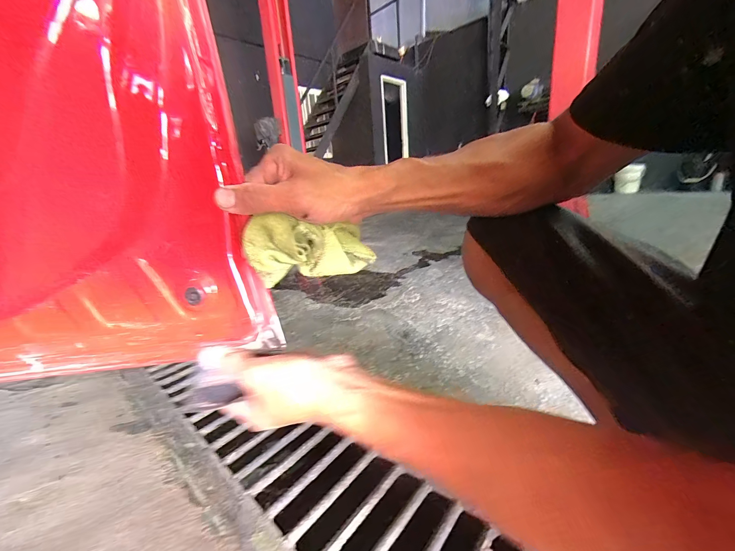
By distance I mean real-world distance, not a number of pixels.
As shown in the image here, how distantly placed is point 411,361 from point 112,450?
689mm

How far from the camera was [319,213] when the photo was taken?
272 mm

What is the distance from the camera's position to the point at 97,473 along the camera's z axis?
22.48 inches

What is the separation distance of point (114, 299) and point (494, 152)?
1.316 feet

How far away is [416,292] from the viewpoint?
53.50 inches

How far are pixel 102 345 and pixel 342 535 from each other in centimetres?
42.0

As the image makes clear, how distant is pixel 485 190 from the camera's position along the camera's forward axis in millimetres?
320

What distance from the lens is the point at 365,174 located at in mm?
288

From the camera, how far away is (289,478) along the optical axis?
0.65m

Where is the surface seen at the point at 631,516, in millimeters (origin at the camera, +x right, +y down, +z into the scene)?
(137, 125, 161)

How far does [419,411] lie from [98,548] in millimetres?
554

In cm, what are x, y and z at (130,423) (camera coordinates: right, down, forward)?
(-54.7, 34.1, 71.6)

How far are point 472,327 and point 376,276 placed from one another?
2.407 ft

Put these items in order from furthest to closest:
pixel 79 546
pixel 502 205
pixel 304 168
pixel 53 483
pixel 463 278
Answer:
1. pixel 463 278
2. pixel 53 483
3. pixel 79 546
4. pixel 502 205
5. pixel 304 168

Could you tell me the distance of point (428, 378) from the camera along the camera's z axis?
782 millimetres

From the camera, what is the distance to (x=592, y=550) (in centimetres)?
16.1

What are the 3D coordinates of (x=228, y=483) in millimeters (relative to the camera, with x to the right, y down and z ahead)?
(-249, 374, 557)

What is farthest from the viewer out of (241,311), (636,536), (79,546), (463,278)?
(463,278)

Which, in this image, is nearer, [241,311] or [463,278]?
[241,311]

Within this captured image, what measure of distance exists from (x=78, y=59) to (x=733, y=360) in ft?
2.32

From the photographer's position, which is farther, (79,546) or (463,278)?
(463,278)

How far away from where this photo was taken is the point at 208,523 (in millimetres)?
486

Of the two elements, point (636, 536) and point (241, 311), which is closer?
point (636, 536)
